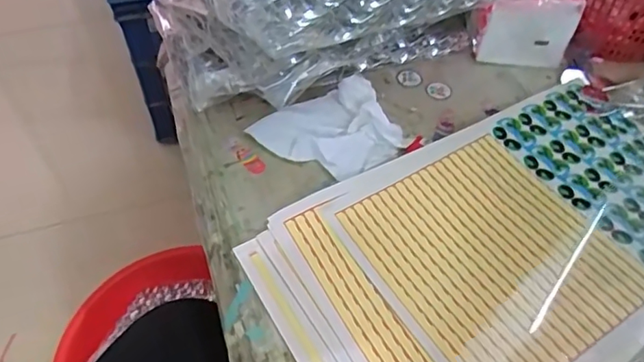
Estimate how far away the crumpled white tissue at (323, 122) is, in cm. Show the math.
Endpoints: (260, 144), (374, 90)
Real size ≈ 11.8 cm
Size in the image = √((374 − 260)² + (144 − 90)²) = 126 px
Focal length ≈ 530 px
Depth = focal length × real size ÷ size in the image = 530 × 11.8 ÷ 126 = 49.6 cm
